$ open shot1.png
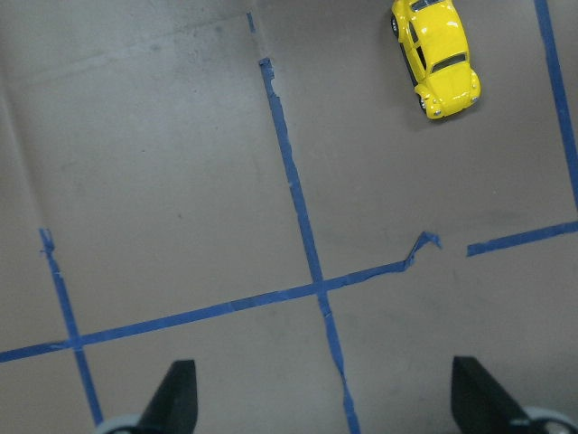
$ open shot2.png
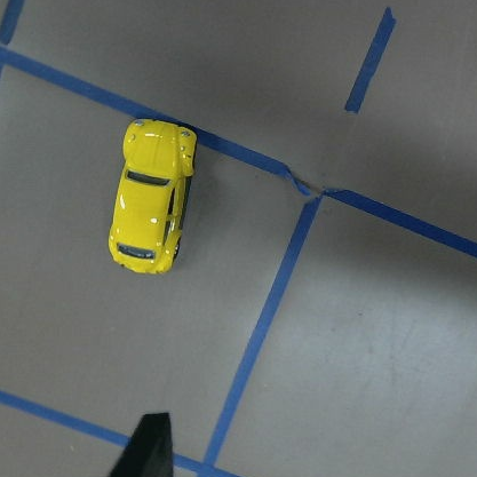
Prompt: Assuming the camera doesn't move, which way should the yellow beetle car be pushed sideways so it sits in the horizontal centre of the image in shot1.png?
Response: Left.

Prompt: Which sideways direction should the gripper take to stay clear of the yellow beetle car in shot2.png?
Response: Right.

